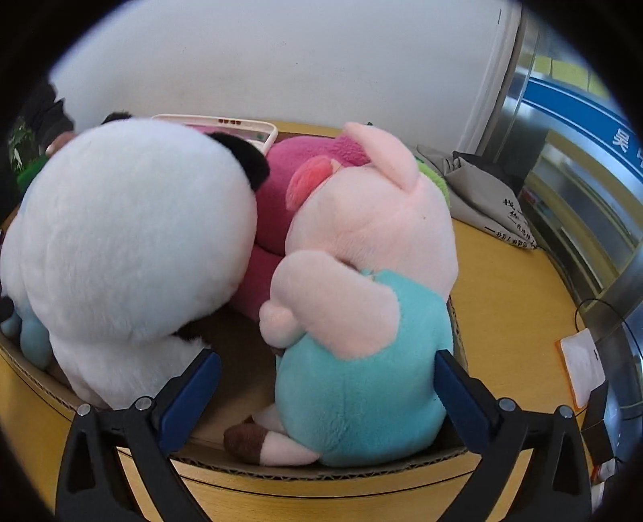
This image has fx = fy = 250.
| the pink-rimmed tray at [225, 125] z distance from camera (millimetres) | 203 |
| pixel [403, 347] depth (millimetres) | 94 |
| deeper of the magenta plush at [273, 200] and pixel [314, 453] | magenta plush at [273, 200] |
| which farther pixel [324, 198] or pixel [415, 146] | pixel [415, 146] |
